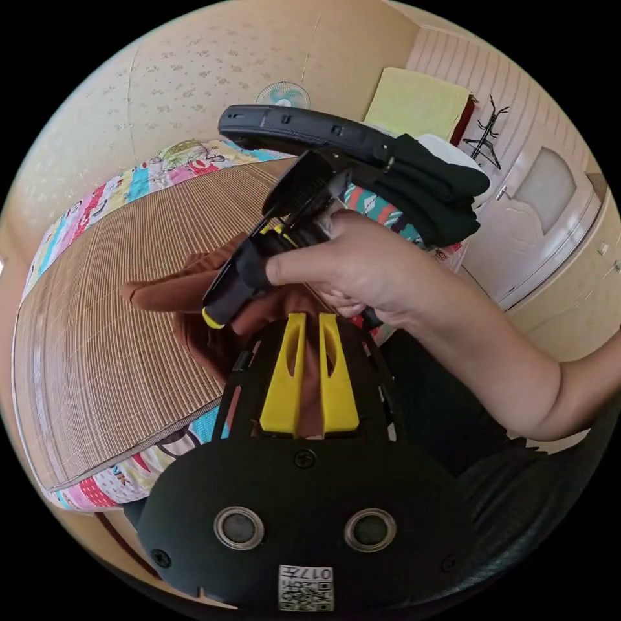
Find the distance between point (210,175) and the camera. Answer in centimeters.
69.3 cm

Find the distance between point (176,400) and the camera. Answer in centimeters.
26.4 cm

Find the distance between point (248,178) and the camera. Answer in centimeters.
69.3 cm

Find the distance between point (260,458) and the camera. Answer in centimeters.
4.5 cm

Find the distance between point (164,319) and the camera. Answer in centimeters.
33.2 cm

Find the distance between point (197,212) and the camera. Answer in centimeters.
52.8 cm

